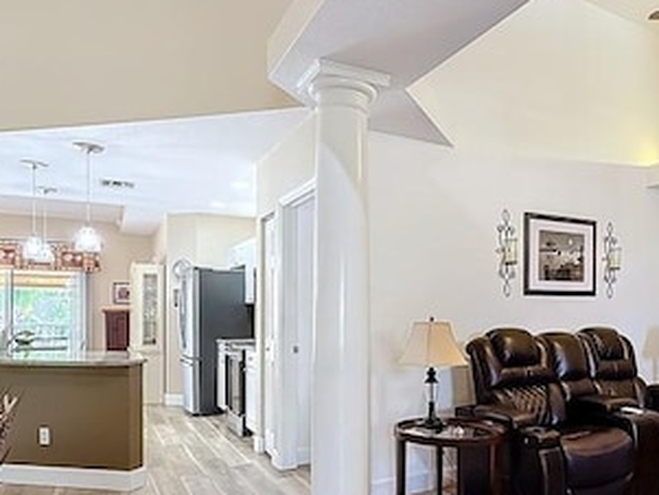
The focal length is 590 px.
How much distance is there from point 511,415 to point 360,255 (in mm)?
1336

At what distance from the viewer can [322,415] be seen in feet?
9.82

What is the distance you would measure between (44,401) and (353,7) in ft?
12.5

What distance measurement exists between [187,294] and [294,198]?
12.1 feet

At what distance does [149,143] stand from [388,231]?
191 centimetres

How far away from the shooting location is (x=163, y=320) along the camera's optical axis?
8.85 meters

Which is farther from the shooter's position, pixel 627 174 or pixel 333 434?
pixel 627 174

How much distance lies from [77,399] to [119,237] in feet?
20.2

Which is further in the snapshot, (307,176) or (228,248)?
(228,248)

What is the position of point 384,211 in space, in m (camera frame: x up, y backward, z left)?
(0.23, -4.14, -0.41)

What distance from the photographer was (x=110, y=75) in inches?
175

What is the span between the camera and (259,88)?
4059 millimetres

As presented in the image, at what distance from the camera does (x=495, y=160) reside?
4.54 meters

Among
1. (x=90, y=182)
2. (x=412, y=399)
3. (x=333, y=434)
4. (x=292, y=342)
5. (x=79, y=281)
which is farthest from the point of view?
(x=79, y=281)

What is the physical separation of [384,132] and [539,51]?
6.01ft

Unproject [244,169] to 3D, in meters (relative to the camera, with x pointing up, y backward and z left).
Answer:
(0.64, -5.68, 0.66)

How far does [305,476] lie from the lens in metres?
4.53

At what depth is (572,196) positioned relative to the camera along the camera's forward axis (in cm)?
480

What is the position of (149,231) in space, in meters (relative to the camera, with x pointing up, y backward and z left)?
(0.17, -10.27, 2.60)

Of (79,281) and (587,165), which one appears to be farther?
(79,281)

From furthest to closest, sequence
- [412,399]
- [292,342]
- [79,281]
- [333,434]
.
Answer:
[79,281] > [292,342] > [412,399] > [333,434]

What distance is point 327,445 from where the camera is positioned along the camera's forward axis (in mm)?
2964

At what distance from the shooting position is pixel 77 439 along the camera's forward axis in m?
4.75
